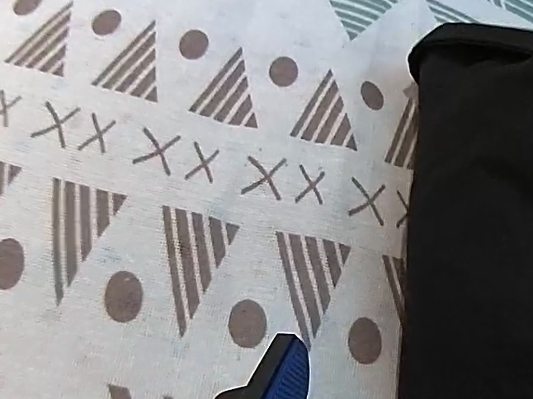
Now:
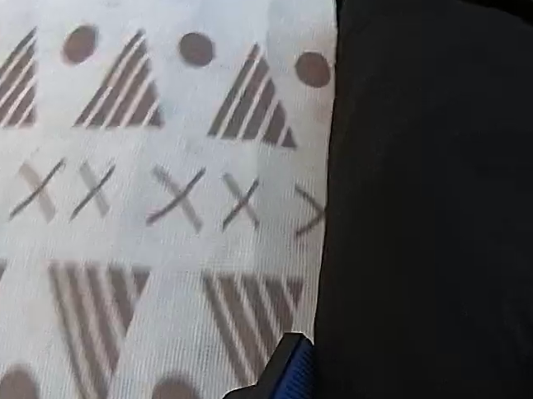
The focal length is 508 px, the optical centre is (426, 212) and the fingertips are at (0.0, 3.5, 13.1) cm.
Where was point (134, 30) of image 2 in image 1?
[325, 70]
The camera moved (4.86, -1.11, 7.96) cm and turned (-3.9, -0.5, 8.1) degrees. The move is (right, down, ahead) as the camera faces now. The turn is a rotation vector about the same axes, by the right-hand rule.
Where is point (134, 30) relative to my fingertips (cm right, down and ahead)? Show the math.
Match in image 1: (325, 70)
Lens distortion: too large to triangulate
Estimated depth: about 15.4 cm
Right of the camera: about -10.6 cm
Down from the camera: about -6.6 cm
From the fingertips = (right, down, depth) - fingertips = (-10.6, -6.6, 15.4) - (0.0, 3.5, 13.1) = (-10.6, -10.1, 2.3) cm
Between the fingers? no
